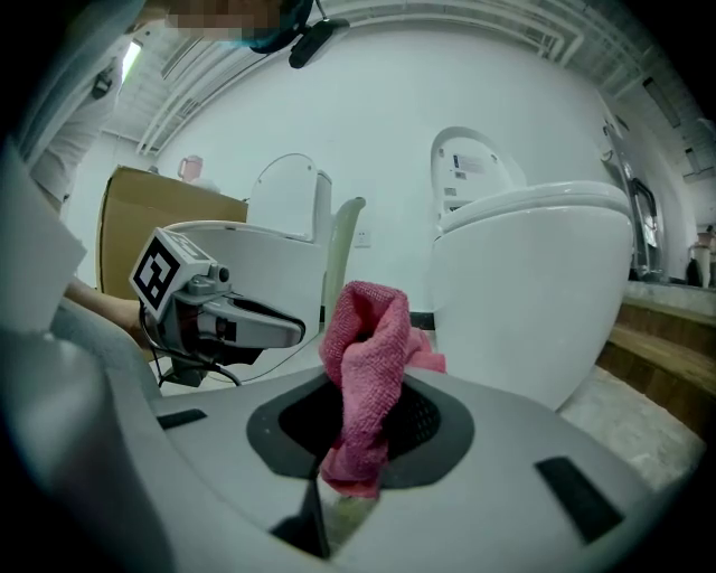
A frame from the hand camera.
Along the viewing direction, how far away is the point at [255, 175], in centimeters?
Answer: It's 93.7 cm away.
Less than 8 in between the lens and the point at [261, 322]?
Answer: yes
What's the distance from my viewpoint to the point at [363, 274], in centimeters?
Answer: 85.1 cm or so.
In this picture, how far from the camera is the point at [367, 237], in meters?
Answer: I'd estimate 0.828 m.
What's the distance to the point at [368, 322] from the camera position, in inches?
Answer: That's 3.5 in.
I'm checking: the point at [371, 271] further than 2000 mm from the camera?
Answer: no
